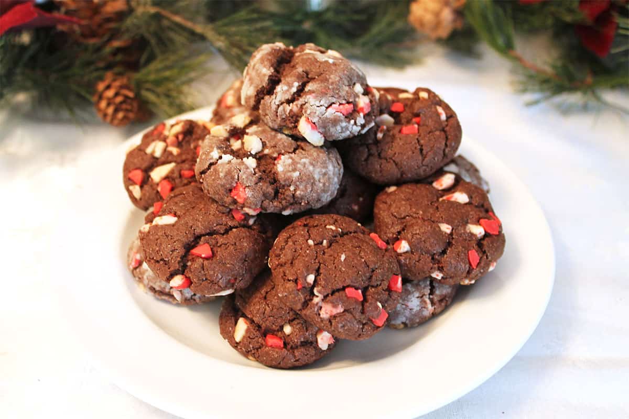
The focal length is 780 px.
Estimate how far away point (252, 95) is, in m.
0.306
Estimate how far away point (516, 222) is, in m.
0.341
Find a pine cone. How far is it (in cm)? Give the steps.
Location: (117, 100)
Opposite edges: (103, 78), (131, 121)
Span in pixels = √((131 - 103)² + (121 - 78)²) = 51 px
Physical span ≈ 2.8 cm
Depth = focal length · physical span / span in pixels = 780 · 2.8 / 51 = 42.8 cm
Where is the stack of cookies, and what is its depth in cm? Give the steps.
Location: (312, 209)
Opposite edges: (139, 206), (491, 209)
Span in pixels = √((491 - 139)² + (209 - 206)²) = 352 px
Physical span ≈ 13.8 cm
Depth = focal length · physical span / span in pixels = 780 · 13.8 / 352 = 30.6 cm
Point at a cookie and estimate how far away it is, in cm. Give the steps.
Location: (265, 169)
Opposite edges: (198, 156), (339, 183)
Span in pixels = √((339 - 198)² + (183 - 156)²) = 144 px
Physical span ≈ 5.5 cm
Depth = focal length · physical span / span in pixels = 780 · 5.5 / 144 = 29.8 cm
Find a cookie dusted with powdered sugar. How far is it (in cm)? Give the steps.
Location: (308, 93)
Opposite edges: (245, 70), (373, 114)
Span in pixels = √((373 - 245)² + (114 - 70)²) = 135 px
Physical span ≈ 5.3 cm
Depth = focal length · physical span / span in pixels = 780 · 5.3 / 135 = 30.6 cm
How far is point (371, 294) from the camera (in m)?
0.285
